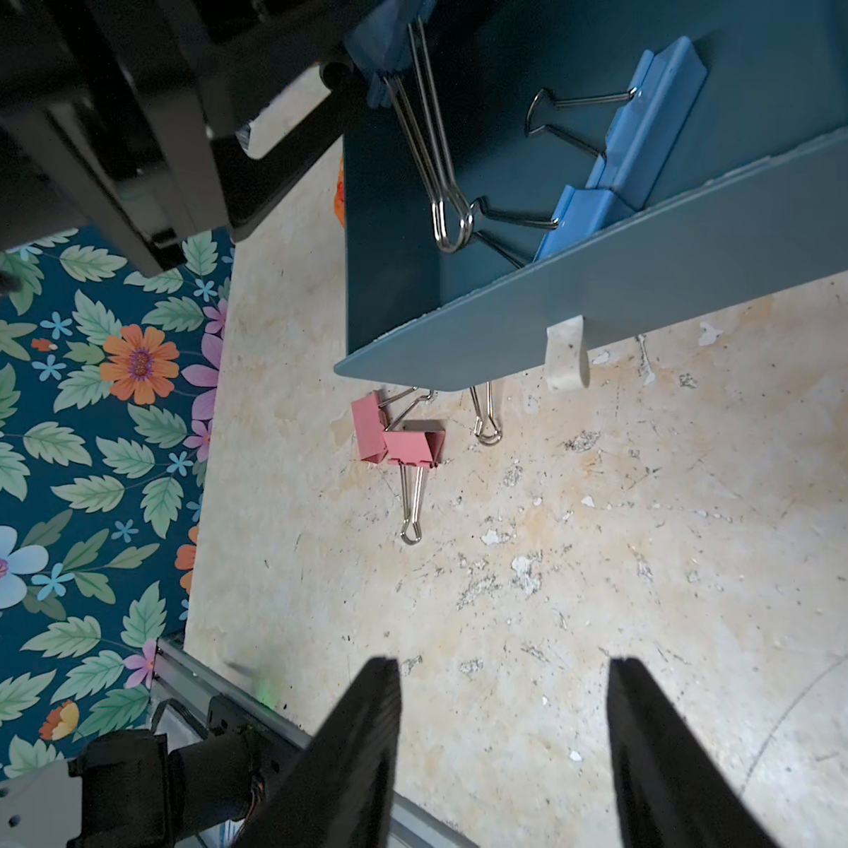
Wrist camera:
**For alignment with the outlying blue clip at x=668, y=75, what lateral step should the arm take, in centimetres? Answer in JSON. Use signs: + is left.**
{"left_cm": -5.7}

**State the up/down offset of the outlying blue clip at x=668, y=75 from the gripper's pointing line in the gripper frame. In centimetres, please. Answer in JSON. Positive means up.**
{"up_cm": 11.2}

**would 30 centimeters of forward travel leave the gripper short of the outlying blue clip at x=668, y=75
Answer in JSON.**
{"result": false}

